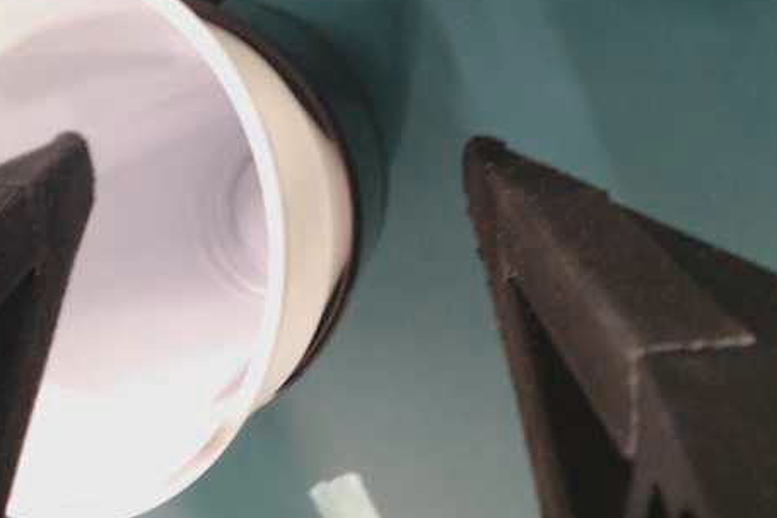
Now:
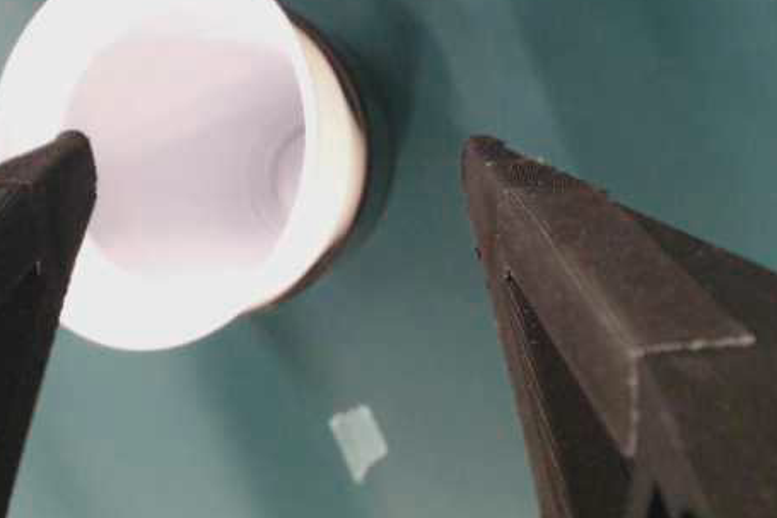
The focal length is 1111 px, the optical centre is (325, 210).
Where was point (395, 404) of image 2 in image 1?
[388, 467]
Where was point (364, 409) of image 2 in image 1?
[352, 477]
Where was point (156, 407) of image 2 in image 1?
hidden
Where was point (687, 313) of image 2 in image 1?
on the gripper
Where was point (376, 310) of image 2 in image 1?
[364, 356]
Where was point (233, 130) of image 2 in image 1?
[176, 147]
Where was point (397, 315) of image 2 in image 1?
[389, 362]
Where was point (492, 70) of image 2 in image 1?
[508, 59]
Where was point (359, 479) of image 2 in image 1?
out of view
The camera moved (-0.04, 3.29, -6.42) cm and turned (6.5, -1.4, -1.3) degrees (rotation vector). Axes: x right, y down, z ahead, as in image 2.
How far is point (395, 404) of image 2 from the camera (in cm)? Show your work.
In image 1: (388, 467)
Lens distortion: small
Corrected for the turn = (388, 467) rotated by (-6.5, 1.4, 1.3) degrees = (410, 606)
Shift in y = 606 - 404 = 202 px
Pixels from centre = 606 - 210 = 396 px
Depth = (focal length * move down - pixels from centre * move ahead) / shift = (1111 * 3.29 - 396 * (-6.42)) / 202 = (3655.19 - (-2542.32)) / 202 = 6197.51 / 202 = 30.7 cm
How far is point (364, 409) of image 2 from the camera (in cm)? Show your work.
In image 1: (352, 477)
Lens distortion: small
Corrected for the turn = (352, 477) rotated by (-6.5, 1.4, 1.3) degrees = (373, 616)
Shift in y = 616 - 409 = 207 px
Pixels from centre = 616 - 210 = 406 px
Depth = (focal length * move down - pixels from centre * move ahead) / shift = (1111 * 3.29 - 406 * (-6.42)) / 207 = (3655.19 - (-2606.52)) / 207 = 6261.71 / 207 = 30.2 cm
